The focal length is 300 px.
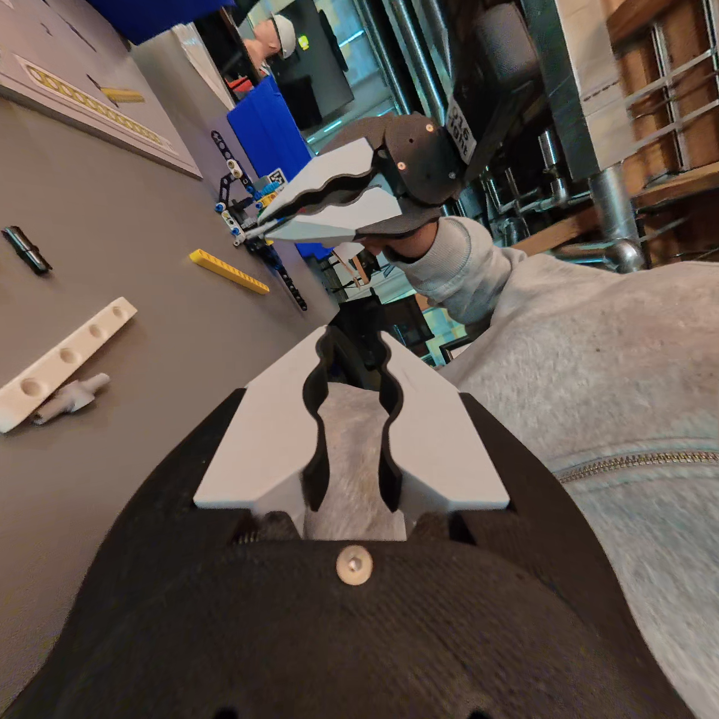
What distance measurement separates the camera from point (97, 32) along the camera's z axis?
226 mm

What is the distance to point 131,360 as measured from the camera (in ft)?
0.426

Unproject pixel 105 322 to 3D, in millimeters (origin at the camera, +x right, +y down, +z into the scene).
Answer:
(-98, -14, 117)

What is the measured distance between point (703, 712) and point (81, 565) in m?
0.213

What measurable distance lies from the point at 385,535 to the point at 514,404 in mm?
129

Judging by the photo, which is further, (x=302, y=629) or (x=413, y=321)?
(x=413, y=321)

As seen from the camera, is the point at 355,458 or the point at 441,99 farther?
the point at 441,99

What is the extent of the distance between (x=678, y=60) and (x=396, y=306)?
2.658 m

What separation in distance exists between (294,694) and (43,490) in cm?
9.3

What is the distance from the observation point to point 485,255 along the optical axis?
345mm

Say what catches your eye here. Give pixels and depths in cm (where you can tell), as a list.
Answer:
- yellow beam (229, 271): 24.2 cm
- open instruction booklet (97, 105): 18.2 cm
- grey sweatshirt (583, 389): 19.2 cm
- blue bin (268, 128): 52.5 cm
- partly built black lego assembly (237, 202)
- pin (249, 233): 21.5 cm

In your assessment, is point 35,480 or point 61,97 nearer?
point 35,480

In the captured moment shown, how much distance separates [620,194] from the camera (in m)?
2.276

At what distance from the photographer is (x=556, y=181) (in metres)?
2.636

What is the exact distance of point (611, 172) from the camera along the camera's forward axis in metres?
2.240

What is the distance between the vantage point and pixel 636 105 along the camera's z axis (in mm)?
2490

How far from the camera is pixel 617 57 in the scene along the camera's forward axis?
2.430m

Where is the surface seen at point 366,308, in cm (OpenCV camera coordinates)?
(5.7, -44.0, 261.4)
